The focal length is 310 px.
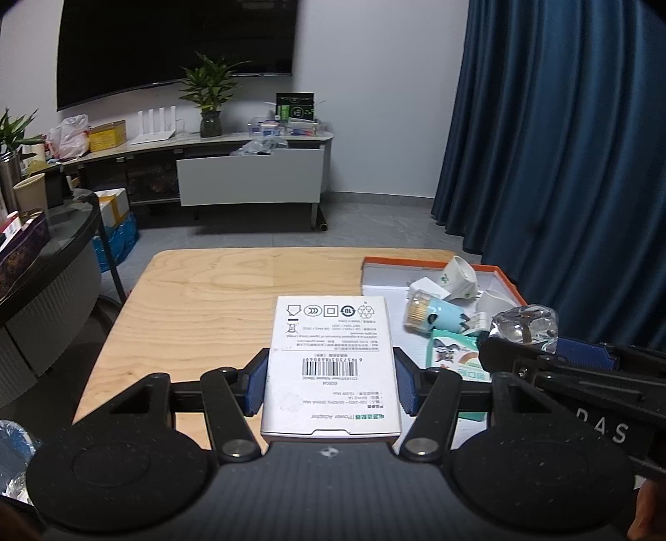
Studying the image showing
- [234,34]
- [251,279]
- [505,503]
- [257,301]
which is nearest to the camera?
[505,503]

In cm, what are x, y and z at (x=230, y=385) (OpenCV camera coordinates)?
(-3.6, 3.6, 10.4)

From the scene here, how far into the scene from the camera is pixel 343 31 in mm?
1191

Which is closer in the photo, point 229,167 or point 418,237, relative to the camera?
point 229,167

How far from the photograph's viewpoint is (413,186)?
5.847 ft

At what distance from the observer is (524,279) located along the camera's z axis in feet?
3.64

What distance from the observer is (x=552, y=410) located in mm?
65

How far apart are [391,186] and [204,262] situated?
1.51 metres

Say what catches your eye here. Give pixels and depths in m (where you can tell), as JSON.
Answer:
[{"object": "wooden table", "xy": [217, 316], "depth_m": 0.380}, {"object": "TV cabinet", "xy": [249, 175], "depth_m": 1.147}, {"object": "white power adapter box", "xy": [330, 366], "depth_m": 0.133}, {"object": "dark round table", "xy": [37, 274]}]

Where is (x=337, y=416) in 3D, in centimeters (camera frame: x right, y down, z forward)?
(0.2, 5.2, 11.6)

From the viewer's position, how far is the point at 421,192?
1813 millimetres

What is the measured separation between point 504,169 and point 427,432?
1.47m

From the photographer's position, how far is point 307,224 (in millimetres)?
1504

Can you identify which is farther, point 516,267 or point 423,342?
point 516,267

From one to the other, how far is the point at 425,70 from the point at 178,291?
1654 millimetres

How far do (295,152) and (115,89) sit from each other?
110.2 cm

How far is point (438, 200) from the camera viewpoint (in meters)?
1.66

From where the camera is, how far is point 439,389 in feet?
0.29
